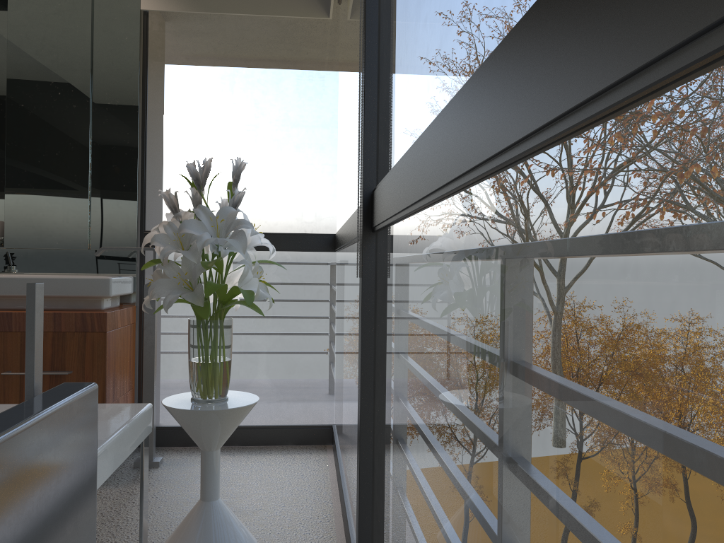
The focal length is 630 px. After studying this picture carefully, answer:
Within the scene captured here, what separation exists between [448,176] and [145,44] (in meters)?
2.94

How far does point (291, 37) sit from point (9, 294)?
6864 millimetres

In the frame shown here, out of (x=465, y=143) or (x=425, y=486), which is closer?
(x=465, y=143)

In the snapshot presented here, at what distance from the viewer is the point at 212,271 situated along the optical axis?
2209 mm

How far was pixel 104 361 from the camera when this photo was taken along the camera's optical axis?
2.64m

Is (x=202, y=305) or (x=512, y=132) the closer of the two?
(x=512, y=132)

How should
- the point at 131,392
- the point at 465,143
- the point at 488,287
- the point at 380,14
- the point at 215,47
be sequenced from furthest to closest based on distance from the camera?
the point at 215,47 > the point at 131,392 > the point at 380,14 > the point at 488,287 > the point at 465,143

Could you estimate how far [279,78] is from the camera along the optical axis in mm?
5755

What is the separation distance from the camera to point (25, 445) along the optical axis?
0.77 metres

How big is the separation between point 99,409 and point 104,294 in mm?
1059

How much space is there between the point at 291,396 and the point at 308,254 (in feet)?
11.6

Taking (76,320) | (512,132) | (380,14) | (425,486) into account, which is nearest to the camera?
(512,132)

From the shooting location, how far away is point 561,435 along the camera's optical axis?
17615 millimetres

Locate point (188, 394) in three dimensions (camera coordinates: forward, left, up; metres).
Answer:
(2.11, 0.58, -0.43)

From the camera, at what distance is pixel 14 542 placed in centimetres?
74

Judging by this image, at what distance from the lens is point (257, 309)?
1.97 metres

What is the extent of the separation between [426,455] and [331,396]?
742cm

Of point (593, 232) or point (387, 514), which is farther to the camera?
point (387, 514)

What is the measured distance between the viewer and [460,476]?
8.14ft

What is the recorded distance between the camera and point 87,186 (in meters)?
3.07

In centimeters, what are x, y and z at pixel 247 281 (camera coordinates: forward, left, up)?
(197, 36, -5)

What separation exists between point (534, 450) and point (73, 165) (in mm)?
2579

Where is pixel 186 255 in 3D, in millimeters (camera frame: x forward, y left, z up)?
(1857, 520, 29)
